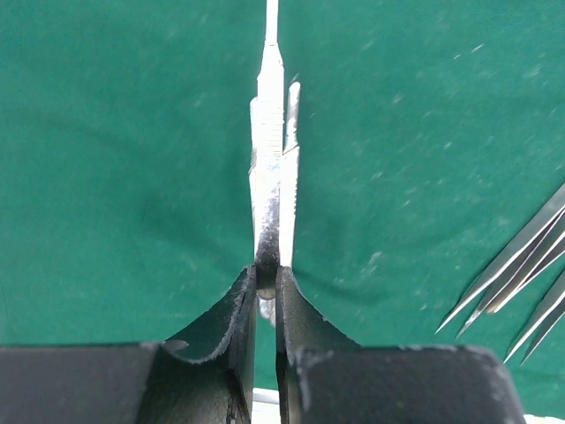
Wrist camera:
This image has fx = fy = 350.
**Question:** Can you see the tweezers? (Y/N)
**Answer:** Y

